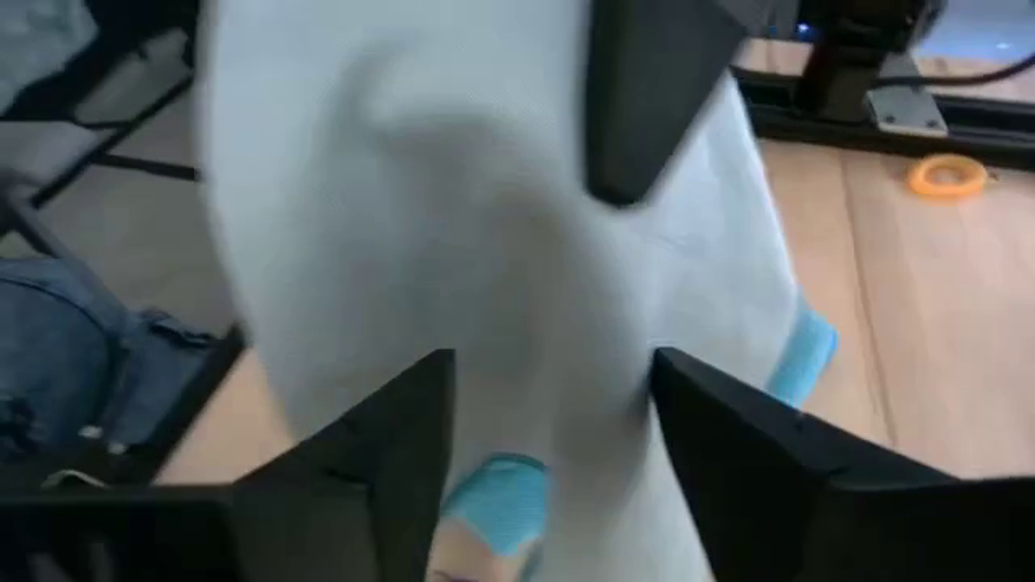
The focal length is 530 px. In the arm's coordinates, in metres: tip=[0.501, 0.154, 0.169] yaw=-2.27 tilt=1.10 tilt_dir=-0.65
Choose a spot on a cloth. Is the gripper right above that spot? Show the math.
Cloth: at (534, 291)
Where the gripper would land: (566, 377)
Error right in the image ≈ -0.005 m
Error up in the image ≈ 0.008 m
Image right, in the arm's axes = (cos(yaw), sin(yaw)) = (cos(-2.27), sin(-2.27)) = (-0.644, -0.765)
Image up, in the arm's axes = (-sin(yaw), cos(yaw)) = (0.765, -0.644)
Move = error right * image right + error up * image up = -0.005 * (-0.644, -0.765) + 0.008 * (0.765, -0.644) = (0.009, -0.001) m
Target = tip + move = (0.501, 0.154) + (0.009, -0.001) = (0.510, 0.153) m
Length of the move = sqrt(0.009^2 + (-0.001)^2) = 0.009 m
Lined up (within 0.02 m)? 0.009 < 0.02, so yes
